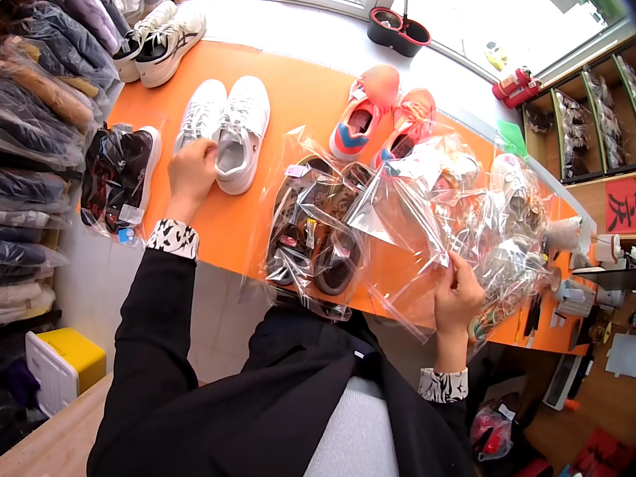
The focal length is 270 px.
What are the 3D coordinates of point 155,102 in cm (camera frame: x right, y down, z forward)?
(-43.6, -38.3, 57.0)

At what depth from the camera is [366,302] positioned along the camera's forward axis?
2.052ft

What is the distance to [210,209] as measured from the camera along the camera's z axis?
0.61 meters

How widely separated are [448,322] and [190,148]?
47.0 cm

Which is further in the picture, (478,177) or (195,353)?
(195,353)

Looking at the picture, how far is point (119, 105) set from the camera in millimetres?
546

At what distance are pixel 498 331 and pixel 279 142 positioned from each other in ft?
2.81

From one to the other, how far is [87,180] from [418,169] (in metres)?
0.79

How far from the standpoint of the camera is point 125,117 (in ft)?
1.81

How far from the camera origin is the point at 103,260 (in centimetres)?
128.9

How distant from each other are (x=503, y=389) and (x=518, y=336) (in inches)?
34.44

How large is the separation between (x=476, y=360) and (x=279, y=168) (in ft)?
7.38

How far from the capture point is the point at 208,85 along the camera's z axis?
0.53 m

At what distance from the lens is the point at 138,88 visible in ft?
1.81

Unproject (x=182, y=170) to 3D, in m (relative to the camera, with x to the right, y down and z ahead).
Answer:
(-0.207, -0.107, 0.366)

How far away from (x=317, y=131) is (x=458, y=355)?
0.55 meters

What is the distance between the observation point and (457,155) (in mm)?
565

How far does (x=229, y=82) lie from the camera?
0.59 m

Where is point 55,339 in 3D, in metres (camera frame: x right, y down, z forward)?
(-1.515, 0.609, 0.913)
